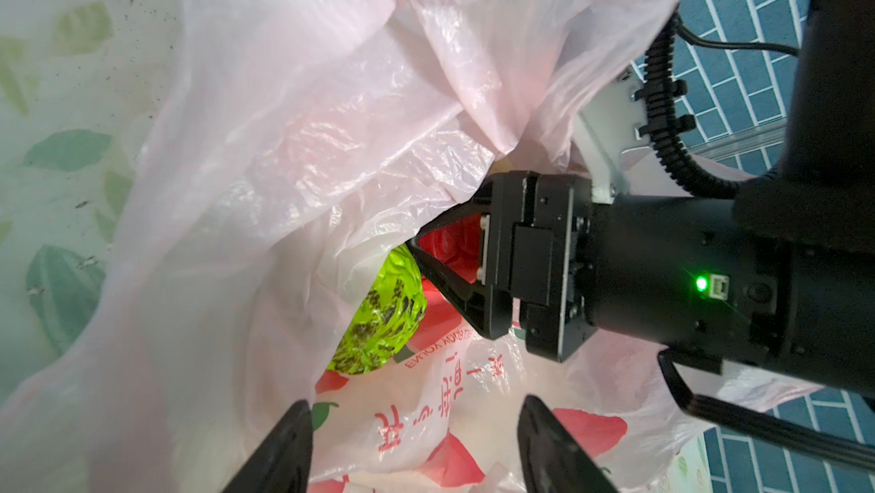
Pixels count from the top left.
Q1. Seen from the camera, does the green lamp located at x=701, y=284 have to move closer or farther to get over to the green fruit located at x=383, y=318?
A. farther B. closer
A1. A.

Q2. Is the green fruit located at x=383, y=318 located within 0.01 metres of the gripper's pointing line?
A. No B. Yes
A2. A.

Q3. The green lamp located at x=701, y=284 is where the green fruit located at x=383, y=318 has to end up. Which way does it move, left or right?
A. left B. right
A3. B.

